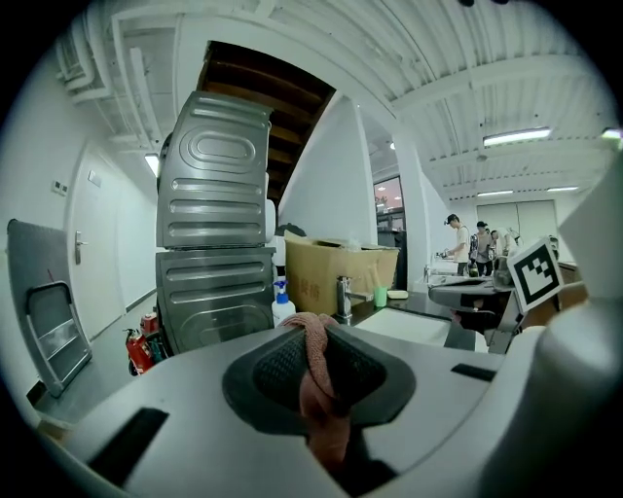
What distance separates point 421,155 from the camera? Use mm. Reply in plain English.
The camera sees point 421,155 at a depth of 2393 mm.

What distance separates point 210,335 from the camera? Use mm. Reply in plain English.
The camera sees point 210,335 at a depth of 512 mm.

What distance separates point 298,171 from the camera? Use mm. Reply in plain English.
The camera sees point 298,171 at a depth of 2055 mm.

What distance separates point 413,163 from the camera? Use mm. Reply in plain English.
The camera sees point 413,163 at a depth of 1524 mm.

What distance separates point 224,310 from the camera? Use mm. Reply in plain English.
The camera sees point 224,310 at a depth of 559 mm.

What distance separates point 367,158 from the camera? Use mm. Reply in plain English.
The camera sees point 367,158 at a depth of 1192 mm.

